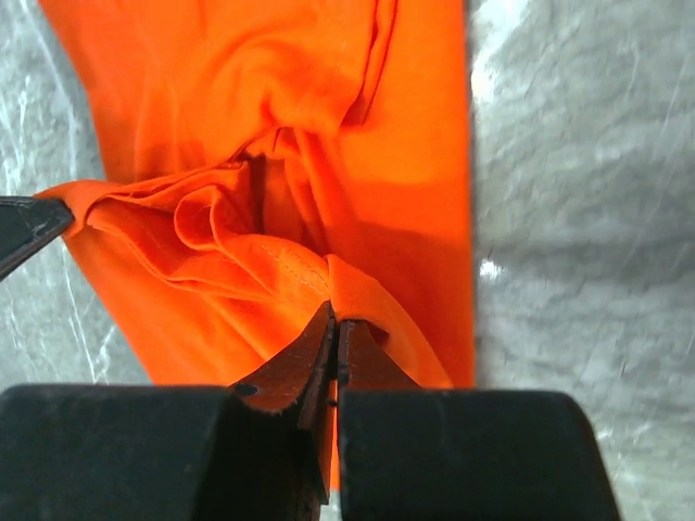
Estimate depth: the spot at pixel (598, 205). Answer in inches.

5.7 in

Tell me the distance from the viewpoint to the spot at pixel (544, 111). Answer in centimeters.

14.4 cm

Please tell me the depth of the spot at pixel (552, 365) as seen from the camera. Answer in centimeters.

17.4 cm

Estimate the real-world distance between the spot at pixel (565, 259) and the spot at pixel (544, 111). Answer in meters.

0.054 m

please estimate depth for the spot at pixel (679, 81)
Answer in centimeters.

12.5 cm

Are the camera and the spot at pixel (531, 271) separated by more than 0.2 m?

No

